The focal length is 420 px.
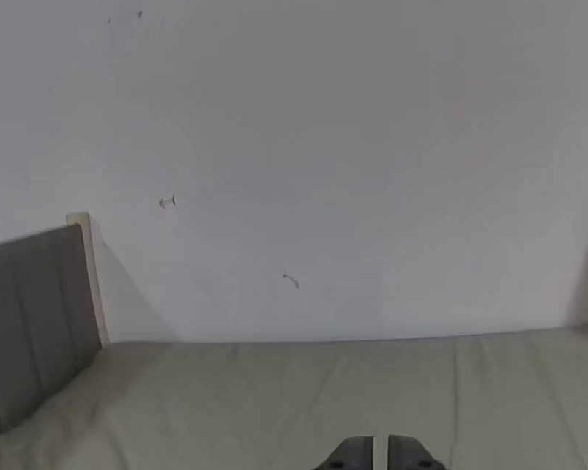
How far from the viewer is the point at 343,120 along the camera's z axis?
3.440 ft

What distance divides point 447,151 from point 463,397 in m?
0.623

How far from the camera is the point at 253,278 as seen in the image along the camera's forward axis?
113.7 centimetres

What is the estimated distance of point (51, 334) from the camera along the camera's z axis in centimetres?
92.3

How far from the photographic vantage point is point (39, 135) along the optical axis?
1.148 metres

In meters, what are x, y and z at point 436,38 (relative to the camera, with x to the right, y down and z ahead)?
(0.354, -0.529, 0.982)

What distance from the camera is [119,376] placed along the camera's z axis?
0.952m

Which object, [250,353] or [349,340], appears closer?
[250,353]

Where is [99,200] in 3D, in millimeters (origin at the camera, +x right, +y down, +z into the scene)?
(-576, -104, 1158)

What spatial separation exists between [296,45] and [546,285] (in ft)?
3.181

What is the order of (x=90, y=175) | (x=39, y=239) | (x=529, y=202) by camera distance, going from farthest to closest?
(x=90, y=175), (x=529, y=202), (x=39, y=239)

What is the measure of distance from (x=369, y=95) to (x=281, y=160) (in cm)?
28.3

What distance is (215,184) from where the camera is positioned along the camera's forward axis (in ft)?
3.655

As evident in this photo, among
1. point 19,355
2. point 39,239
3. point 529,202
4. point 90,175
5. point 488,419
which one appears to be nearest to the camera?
point 488,419

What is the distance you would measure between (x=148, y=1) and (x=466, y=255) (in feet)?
3.803

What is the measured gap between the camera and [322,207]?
1088mm

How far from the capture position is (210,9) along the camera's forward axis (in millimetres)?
1046

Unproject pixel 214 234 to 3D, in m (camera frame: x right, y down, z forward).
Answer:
(-0.219, -0.002, 1.134)

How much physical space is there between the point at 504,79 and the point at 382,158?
0.405 meters

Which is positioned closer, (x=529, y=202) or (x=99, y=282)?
(x=529, y=202)

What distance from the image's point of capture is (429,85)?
100.5 cm

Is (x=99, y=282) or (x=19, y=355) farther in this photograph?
(x=99, y=282)

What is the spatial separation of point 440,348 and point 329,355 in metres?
0.284
